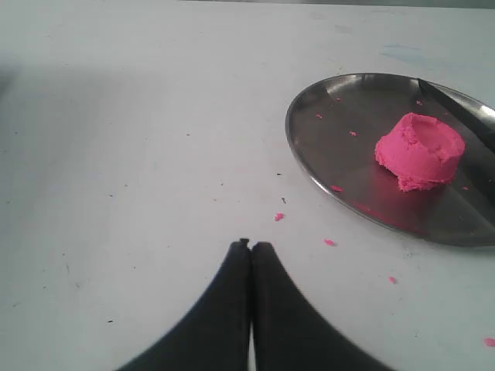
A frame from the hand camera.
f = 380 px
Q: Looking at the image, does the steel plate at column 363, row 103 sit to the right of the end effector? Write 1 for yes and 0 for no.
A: 1
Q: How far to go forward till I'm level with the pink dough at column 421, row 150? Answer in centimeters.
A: That'd be 21.3 cm.
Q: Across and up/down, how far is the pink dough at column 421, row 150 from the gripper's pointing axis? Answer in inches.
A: You'd move 5.9 in to the right and 1.1 in down.
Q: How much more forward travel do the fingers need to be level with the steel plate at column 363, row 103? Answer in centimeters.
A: Approximately 34.7 cm.
